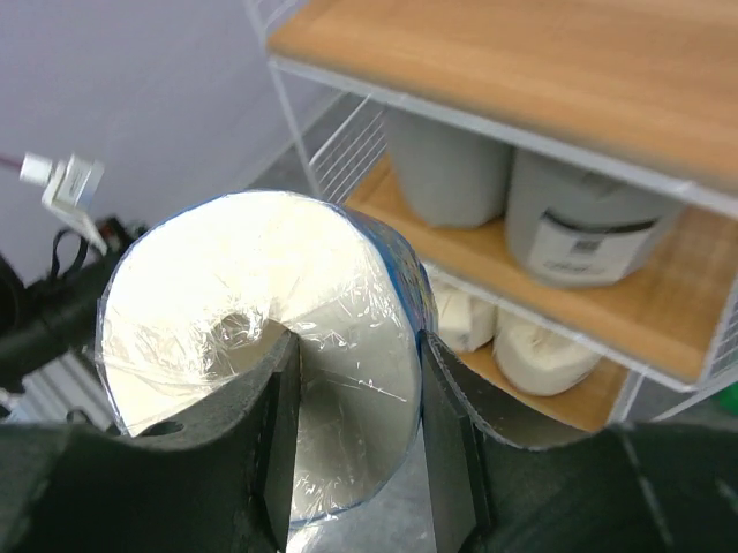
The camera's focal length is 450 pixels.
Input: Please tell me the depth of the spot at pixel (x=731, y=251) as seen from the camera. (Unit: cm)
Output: roughly 31.4 cm
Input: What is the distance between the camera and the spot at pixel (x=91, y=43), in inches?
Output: roughly 21.8 in
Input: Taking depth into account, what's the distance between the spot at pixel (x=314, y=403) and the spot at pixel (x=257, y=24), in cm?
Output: roughly 68.4 cm
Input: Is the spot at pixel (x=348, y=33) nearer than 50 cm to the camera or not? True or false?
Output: true
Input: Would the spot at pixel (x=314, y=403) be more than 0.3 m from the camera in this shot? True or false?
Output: false
